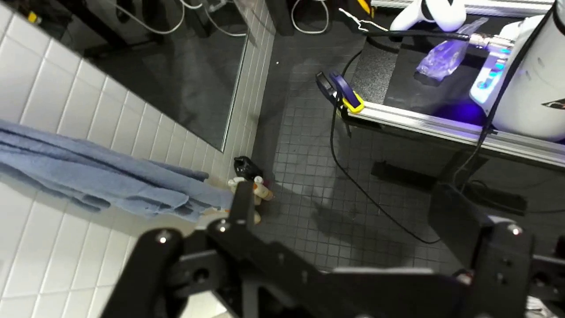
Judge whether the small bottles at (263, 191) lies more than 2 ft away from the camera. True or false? True.
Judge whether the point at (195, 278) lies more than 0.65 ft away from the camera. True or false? False.
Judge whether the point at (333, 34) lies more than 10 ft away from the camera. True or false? False.
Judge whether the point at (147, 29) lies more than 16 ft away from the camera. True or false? False.
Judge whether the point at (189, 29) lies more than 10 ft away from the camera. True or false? False.
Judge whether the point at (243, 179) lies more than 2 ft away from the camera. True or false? True.
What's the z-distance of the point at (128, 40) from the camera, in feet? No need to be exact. 7 ft.
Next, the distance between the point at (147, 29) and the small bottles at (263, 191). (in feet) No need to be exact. 5 ft.
